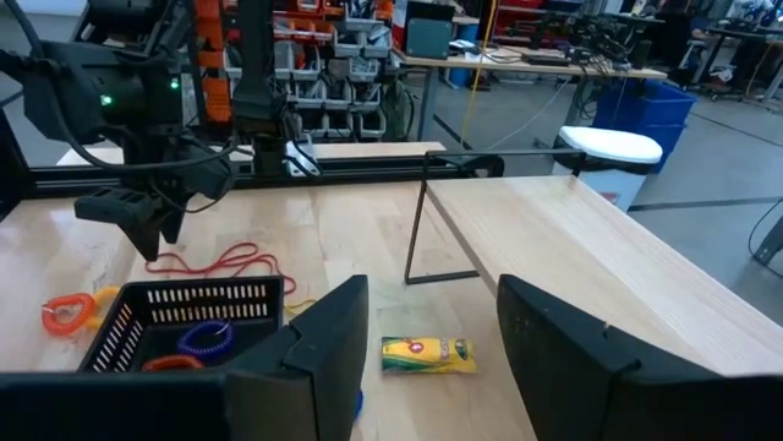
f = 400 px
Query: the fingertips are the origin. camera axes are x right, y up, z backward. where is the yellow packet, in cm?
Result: 0.8, -11.3, -28.6
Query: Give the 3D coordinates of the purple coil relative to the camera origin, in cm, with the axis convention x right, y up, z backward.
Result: -18.8, -10.9, -41.1
